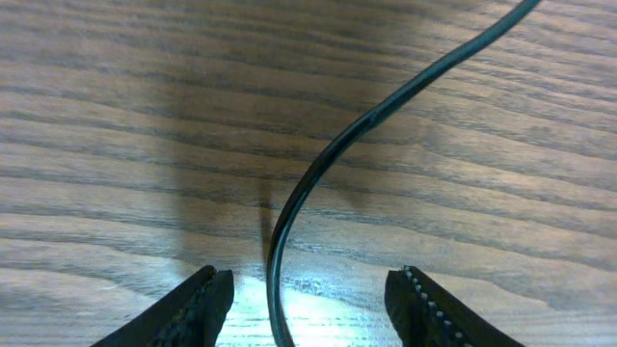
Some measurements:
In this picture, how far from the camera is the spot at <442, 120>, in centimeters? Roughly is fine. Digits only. 12
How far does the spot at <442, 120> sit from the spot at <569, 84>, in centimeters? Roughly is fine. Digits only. 6
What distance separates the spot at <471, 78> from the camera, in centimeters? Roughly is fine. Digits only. 12
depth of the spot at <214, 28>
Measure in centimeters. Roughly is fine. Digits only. 11
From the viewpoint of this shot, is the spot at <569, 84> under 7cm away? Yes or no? No
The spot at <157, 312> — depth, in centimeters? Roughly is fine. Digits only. 7
